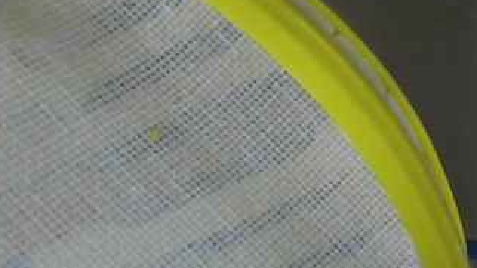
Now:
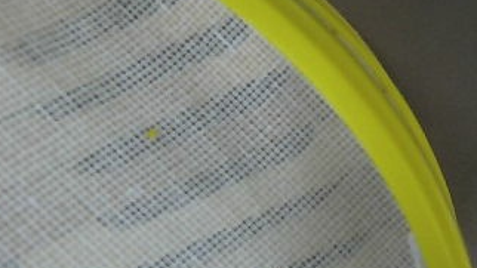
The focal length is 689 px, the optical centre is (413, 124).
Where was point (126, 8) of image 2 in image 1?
moved
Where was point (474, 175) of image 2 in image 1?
out of view
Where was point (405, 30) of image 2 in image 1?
out of view
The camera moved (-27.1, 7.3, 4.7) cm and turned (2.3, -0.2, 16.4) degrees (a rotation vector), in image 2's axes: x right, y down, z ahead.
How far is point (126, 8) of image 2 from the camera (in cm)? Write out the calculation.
In image 1: it moved, so can't triangulate
Depth by eye ~ 14.3 cm
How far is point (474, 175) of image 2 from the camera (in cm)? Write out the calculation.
In image 1: out of view, so can't triangulate
Depth by eye ~ 25.0 cm
